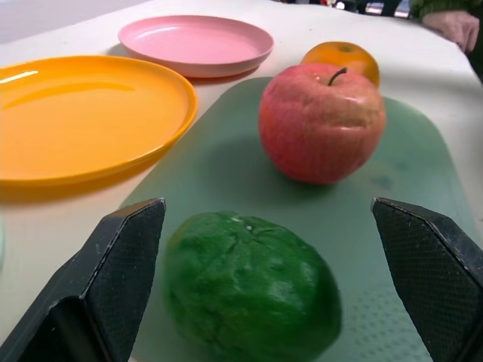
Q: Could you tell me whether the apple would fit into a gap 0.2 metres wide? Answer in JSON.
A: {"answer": true}
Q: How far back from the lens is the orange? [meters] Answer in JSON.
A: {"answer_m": 0.256}
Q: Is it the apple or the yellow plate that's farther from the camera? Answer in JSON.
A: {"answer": "yellow plate"}
